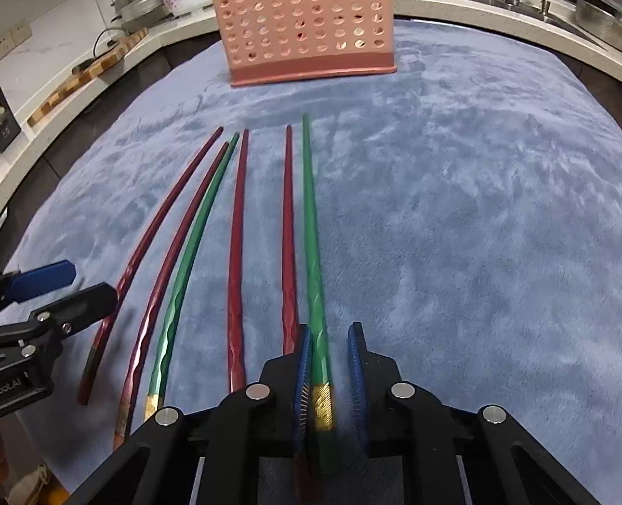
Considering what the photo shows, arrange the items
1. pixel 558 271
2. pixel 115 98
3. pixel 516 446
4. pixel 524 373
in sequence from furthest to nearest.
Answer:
pixel 115 98 → pixel 558 271 → pixel 524 373 → pixel 516 446

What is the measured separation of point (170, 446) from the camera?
0.06 m

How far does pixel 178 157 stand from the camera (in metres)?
0.23

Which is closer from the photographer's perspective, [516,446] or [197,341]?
[516,446]

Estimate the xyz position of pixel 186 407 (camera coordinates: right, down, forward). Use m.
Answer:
(-0.061, 0.074, 0.121)

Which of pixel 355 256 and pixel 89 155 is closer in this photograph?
pixel 355 256

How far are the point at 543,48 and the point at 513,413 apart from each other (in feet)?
2.18

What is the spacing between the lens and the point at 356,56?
0.837ft

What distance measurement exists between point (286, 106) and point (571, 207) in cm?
24.1

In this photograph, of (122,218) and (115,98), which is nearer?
(122,218)

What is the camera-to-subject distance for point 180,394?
12.5 centimetres

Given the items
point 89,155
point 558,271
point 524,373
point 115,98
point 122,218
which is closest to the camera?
point 524,373

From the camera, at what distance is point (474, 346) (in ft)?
0.37

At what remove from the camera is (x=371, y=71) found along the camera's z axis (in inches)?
10.34

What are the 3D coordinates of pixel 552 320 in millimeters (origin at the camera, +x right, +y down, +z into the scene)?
(118, 33, 109)

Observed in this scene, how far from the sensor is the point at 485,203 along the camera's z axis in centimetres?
15.2

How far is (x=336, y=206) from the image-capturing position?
17.1 cm

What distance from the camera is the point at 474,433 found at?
0.197ft

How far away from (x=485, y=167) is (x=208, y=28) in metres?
0.70

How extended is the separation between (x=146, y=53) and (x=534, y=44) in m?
0.88

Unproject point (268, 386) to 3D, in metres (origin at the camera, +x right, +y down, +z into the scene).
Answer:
(-0.013, 0.038, 0.079)

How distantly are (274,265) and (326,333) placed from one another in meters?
0.05

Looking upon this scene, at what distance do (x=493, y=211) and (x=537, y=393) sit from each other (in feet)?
0.34
